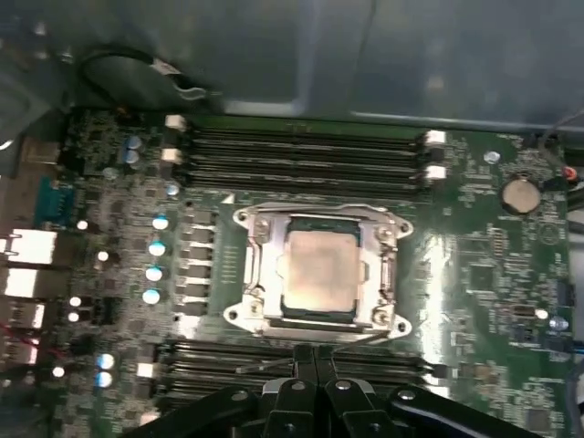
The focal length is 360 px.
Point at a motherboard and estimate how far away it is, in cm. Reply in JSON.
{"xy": [232, 239], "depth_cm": 20.8}
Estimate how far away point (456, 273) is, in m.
0.205
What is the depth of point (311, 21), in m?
0.142
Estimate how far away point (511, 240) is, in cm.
20.7
